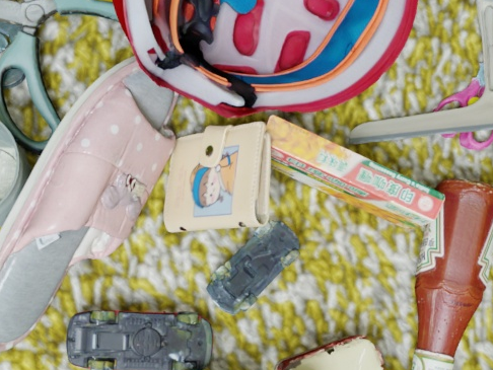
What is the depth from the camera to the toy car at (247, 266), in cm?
78.7
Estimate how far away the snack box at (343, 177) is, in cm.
77.7
